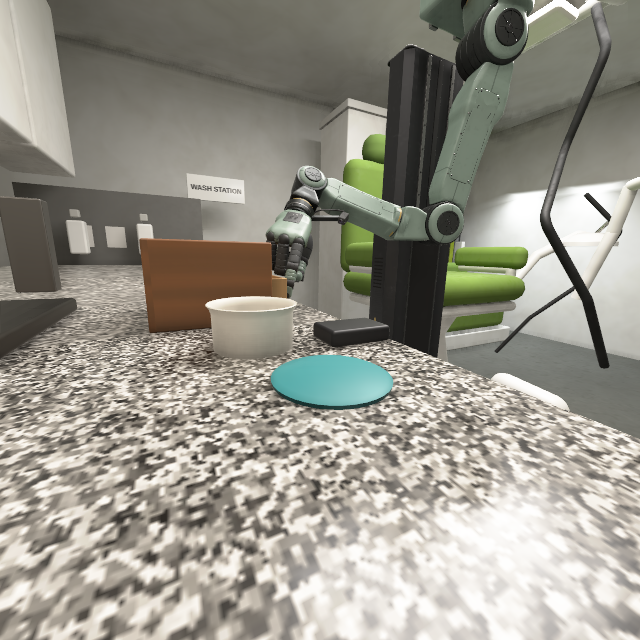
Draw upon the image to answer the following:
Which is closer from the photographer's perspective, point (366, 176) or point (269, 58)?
point (366, 176)

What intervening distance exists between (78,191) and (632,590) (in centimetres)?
284.9

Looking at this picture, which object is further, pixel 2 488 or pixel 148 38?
pixel 148 38

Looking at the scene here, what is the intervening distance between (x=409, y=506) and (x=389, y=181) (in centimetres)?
89.2

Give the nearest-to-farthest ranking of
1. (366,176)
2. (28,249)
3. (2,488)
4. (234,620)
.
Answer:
(234,620), (2,488), (28,249), (366,176)

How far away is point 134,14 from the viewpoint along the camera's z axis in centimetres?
225.9

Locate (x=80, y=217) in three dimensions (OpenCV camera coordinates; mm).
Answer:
(-1700, -728, 2112)

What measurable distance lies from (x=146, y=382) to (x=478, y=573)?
26.5 centimetres

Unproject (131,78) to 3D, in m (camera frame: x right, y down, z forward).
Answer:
(-1.747, -2.238, 2.756)

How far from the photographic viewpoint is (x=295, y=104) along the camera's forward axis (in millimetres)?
3441

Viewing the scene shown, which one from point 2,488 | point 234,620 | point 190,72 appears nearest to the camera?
point 234,620

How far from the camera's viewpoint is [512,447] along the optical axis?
18.4cm

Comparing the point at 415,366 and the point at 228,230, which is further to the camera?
the point at 228,230

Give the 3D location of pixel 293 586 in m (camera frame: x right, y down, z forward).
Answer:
(-0.009, 0.094, 0.105)

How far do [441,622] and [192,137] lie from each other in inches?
150.04

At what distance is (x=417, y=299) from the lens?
940mm

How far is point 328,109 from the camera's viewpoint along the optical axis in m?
3.62

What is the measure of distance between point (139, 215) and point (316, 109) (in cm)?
259.1

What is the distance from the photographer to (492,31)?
0.63m

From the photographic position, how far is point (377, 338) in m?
0.40

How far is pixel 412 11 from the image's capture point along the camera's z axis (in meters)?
2.18

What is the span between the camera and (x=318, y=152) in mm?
3675

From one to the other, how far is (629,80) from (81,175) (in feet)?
17.70
